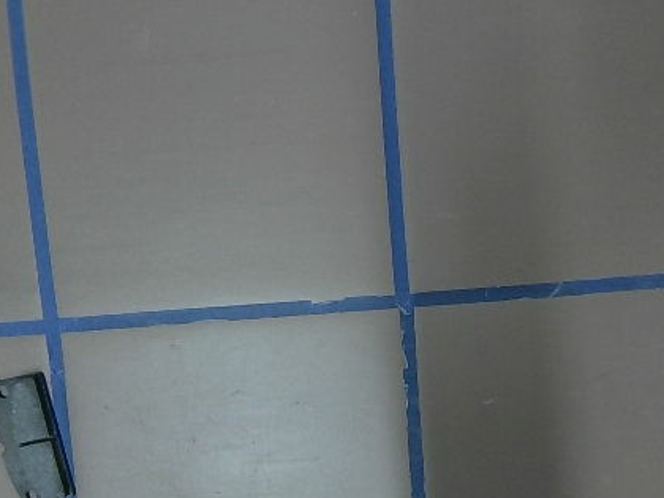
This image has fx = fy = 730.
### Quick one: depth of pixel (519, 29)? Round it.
49 centimetres

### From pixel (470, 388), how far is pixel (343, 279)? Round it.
11 centimetres

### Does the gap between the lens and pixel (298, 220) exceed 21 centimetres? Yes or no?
yes

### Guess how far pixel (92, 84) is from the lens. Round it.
50 centimetres

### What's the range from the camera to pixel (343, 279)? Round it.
50 centimetres

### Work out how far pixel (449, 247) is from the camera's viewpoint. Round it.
49 centimetres

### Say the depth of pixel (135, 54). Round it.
50 centimetres

